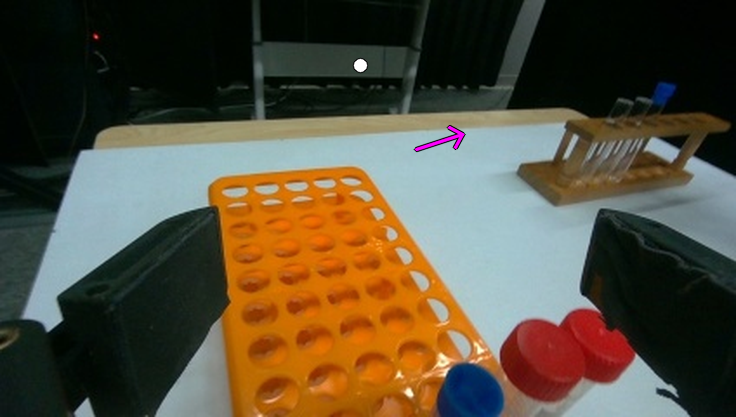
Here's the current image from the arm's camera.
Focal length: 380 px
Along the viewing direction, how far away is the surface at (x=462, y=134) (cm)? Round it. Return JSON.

{"estimate_cm": 53}

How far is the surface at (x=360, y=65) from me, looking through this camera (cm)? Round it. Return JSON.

{"estimate_cm": 184}

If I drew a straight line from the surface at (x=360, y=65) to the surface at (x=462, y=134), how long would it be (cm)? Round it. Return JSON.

{"estimate_cm": 146}

